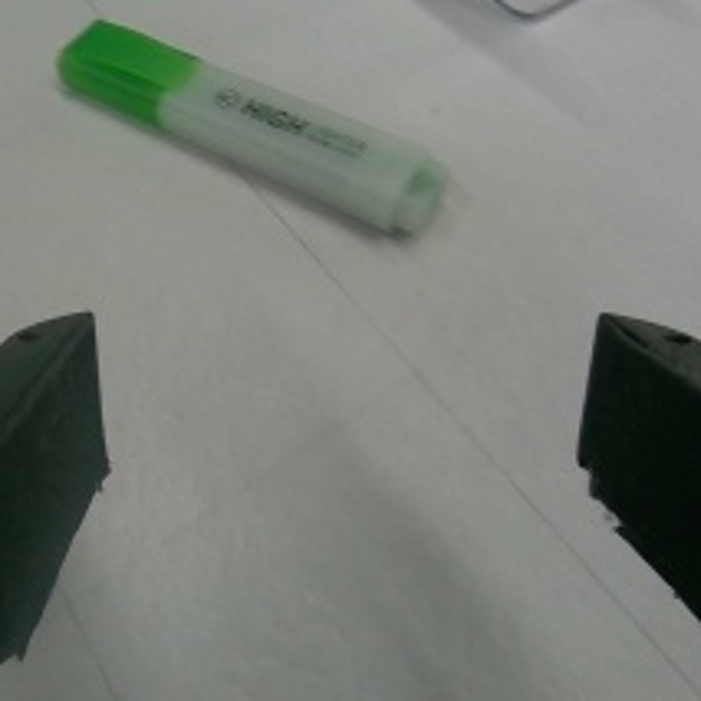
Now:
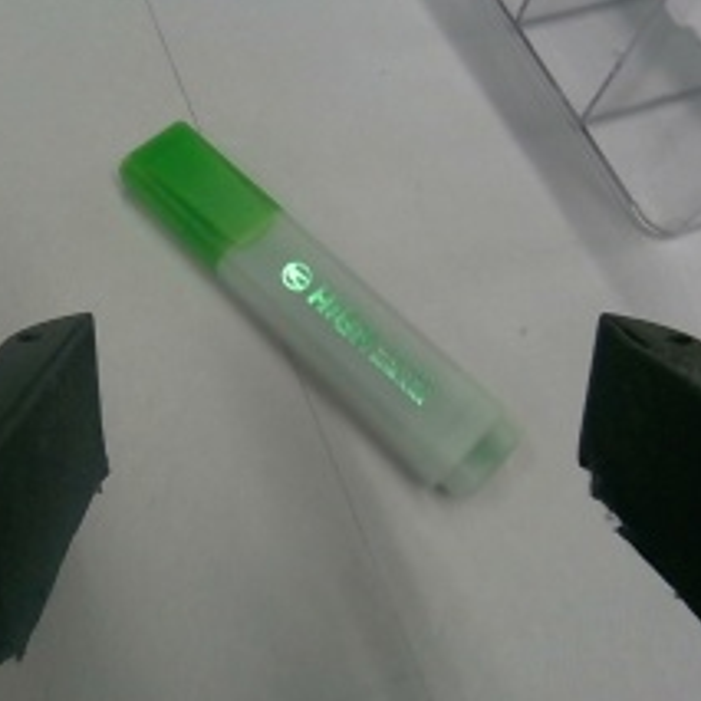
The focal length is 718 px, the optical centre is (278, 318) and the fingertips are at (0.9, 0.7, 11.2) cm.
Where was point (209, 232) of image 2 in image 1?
[142, 86]
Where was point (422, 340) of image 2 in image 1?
[347, 118]
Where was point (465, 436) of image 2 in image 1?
[400, 174]
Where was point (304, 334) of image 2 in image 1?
[246, 140]
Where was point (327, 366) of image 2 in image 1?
[272, 159]
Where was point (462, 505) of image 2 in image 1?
[420, 243]
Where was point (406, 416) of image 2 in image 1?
[347, 172]
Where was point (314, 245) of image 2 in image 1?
[235, 75]
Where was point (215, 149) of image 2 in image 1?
[132, 30]
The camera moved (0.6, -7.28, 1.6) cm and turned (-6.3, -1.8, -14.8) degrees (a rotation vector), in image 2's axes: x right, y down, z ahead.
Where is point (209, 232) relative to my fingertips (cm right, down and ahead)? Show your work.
In image 1: (142, 86)
Lens distortion: small
Corrected for the turn = (142, 86) rotated by (6.3, 1.8, 14.8) degrees = (236, -29)
Disparity in y = -29 - 232 = -261 px
Pixels from centre = -29 - 318 = -347 px
Depth = (focal length · move down - pixels from centre · move ahead) / disparity = (718 · (-7.28) - (-347) · 1.6) / (-261) = (-5227.04 - (-555.2)) / (-261) = -4671.84 / (-261) = 17.9 cm
Right of the camera = (x - centre x) · depth / focal length = (209 - 278) · 17.9 / 718 = -1.7 cm
Down from the camera = (y - centre y) · depth / focal length = (232 - 318) · 17.9 / 718 = -2.1 cm
From the fingertips = (right, down, depth) - fingertips = (-1.7, -2.1, 17.9) - (0.9, 0.7, 11.2) = (-2.6, -2.8, 6.7) cm
Would closing now pinch that exact spot? no
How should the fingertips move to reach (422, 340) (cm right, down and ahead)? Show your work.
In image 1: (347, 118)
Lens distortion: small
Corrected for the turn = (347, 118) rotated by (6.3, 1.8, 14.8) degrees = (434, 58)
Disparity in y = 58 - 340 = -282 px
Pixels from centre = 58 - 318 = -260 px
Depth = (focal length · move down - pixels from centre · move ahead) / disparity = (718 · (-7.28) - (-260) · 1.6) / (-282) = (-5227.04 - (-416)) / (-282) = -4811.04 / (-282) = 17.1 cm
Right of the camera = (x - centre x) · depth / focal length = (422 - 278) · 17.1 / 718 = 3.4 cm
Down from the camera = (y - centre y) · depth / focal length = (340 - 318) · 17.1 / 718 = 0.5 cm
From the fingertips = (right, down, depth) - fingertips = (3.4, 0.5, 17.1) - (0.9, 0.7, 11.2) = (2.5, -0.2, 5.9) cm
Would closing now pinch that exact spot? no
